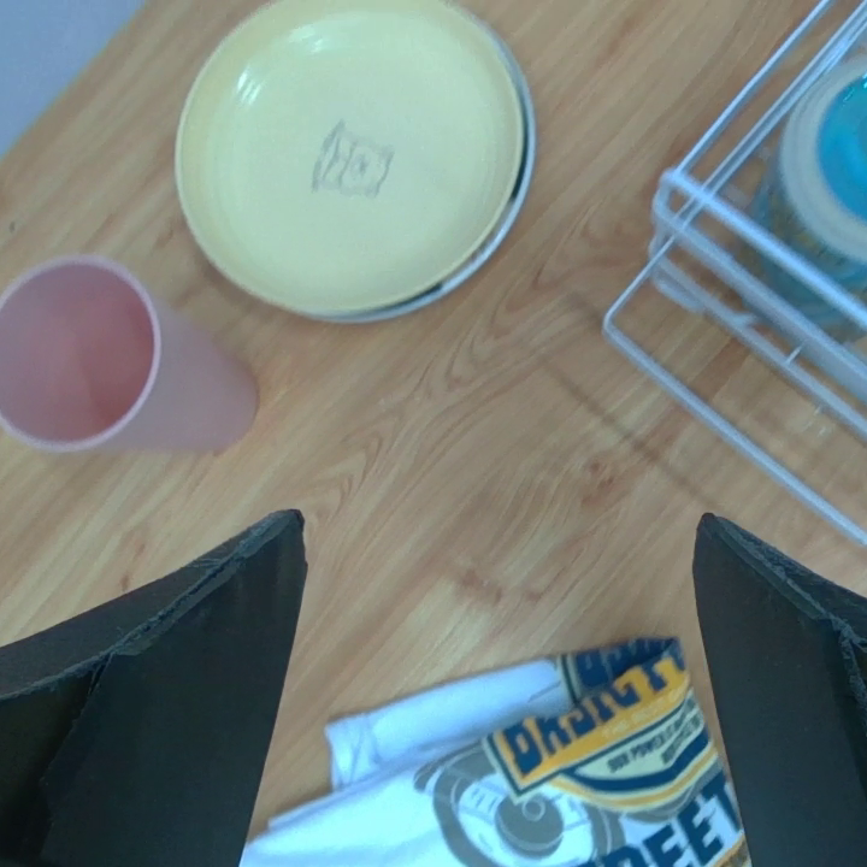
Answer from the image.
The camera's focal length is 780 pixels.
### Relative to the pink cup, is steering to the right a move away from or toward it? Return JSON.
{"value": "away from"}

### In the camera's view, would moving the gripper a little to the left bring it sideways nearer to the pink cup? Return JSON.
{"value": "yes"}

